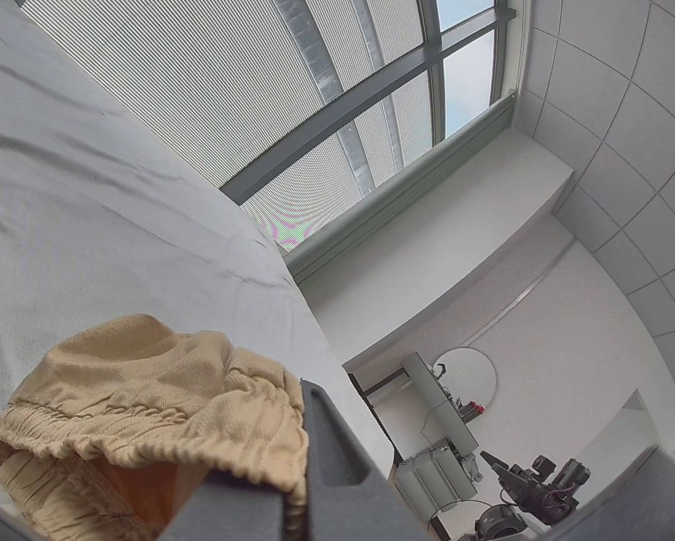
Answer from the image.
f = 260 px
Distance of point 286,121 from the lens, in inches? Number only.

51.7

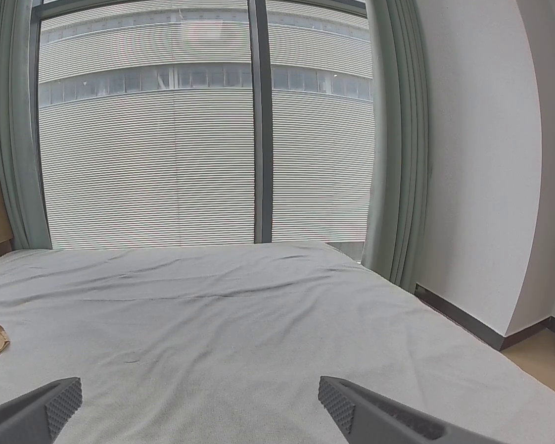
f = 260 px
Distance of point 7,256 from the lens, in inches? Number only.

35.6

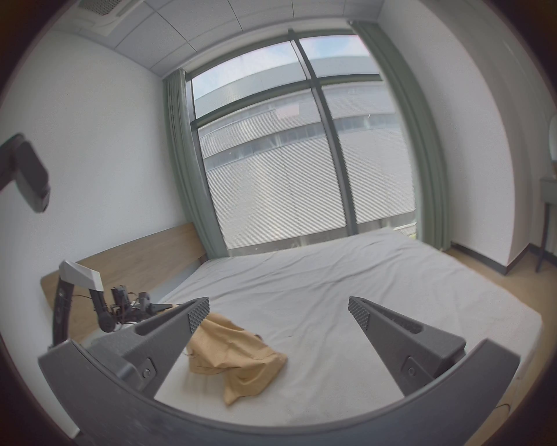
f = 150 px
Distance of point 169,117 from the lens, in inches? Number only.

51.3

